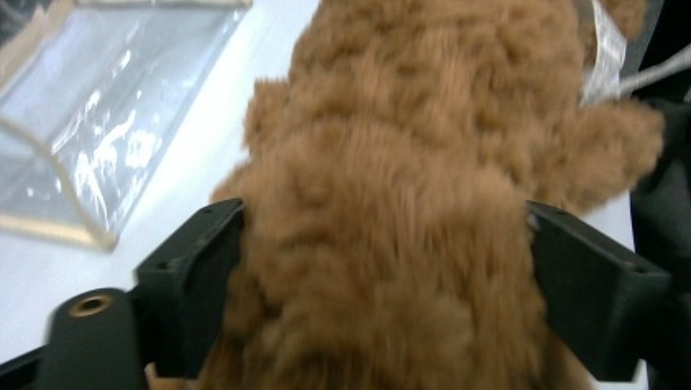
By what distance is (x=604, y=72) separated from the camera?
0.510 feet

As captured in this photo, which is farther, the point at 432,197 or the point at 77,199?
the point at 77,199

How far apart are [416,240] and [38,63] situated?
1.398 feet

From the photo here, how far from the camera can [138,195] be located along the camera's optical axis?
251mm

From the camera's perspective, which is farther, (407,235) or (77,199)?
(77,199)

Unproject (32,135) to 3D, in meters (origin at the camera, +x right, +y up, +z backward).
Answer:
(-0.262, 0.050, -0.297)

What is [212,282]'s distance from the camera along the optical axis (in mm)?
76

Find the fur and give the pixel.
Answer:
(384, 213)

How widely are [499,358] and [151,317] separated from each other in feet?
0.23

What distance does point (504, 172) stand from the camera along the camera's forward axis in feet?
0.32

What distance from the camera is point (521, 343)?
0.254ft

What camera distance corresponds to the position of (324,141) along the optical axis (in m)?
0.10

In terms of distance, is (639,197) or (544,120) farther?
(639,197)

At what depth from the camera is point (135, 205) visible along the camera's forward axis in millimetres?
248

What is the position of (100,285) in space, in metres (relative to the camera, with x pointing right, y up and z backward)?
(-0.154, -0.057, -0.223)

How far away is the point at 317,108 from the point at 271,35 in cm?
22.8

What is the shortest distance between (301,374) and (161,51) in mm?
333

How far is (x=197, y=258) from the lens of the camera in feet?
0.23
